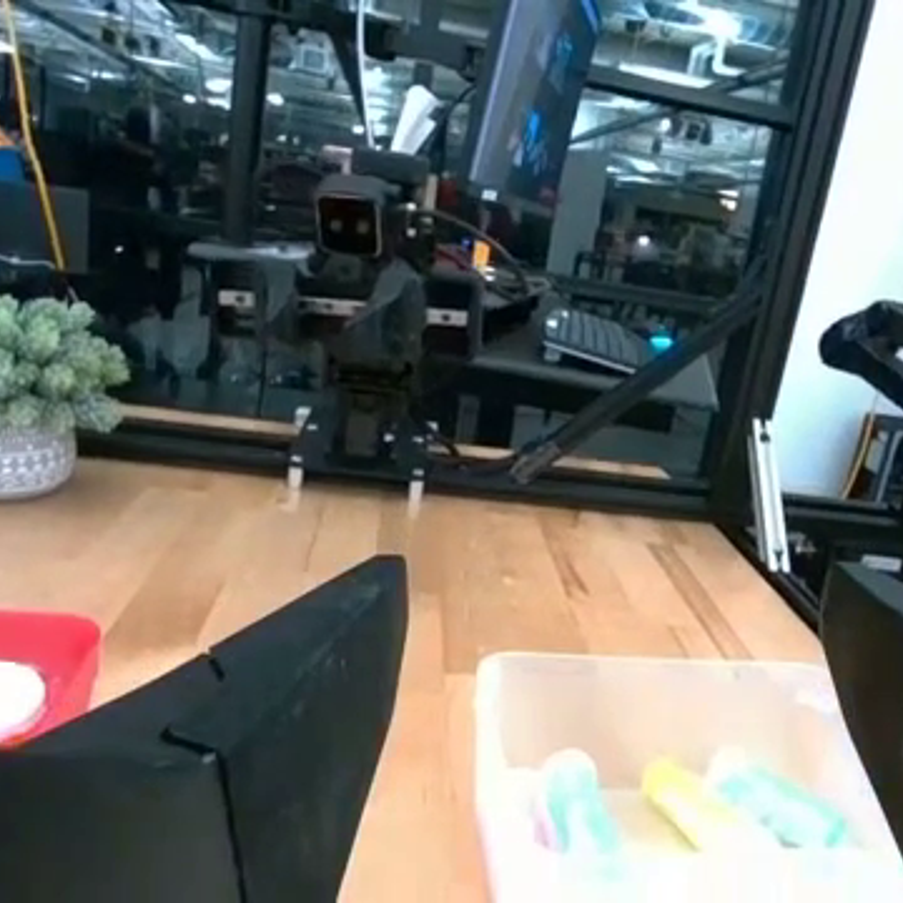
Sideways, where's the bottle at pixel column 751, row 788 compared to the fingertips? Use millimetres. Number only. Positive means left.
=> -87
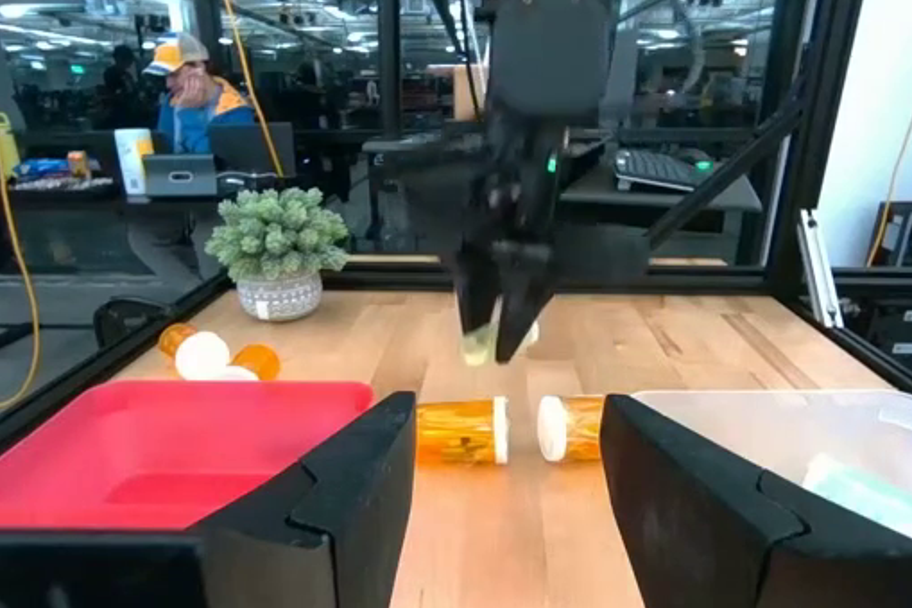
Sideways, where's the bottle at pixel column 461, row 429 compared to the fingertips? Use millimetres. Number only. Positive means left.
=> +10
